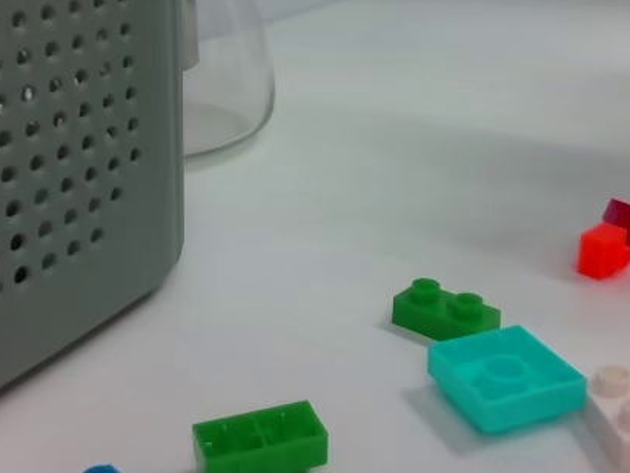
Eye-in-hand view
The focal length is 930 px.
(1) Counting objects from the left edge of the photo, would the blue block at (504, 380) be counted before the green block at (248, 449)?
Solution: no
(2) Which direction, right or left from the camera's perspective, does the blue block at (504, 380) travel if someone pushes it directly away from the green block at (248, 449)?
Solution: right
